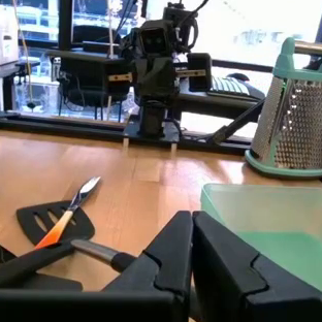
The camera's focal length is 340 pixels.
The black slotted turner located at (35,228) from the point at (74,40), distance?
1028 millimetres

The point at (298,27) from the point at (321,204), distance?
3491 millimetres

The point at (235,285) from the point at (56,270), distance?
322 millimetres

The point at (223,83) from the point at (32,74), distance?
1999 millimetres

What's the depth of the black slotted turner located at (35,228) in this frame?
405 millimetres

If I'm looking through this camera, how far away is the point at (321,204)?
451 millimetres

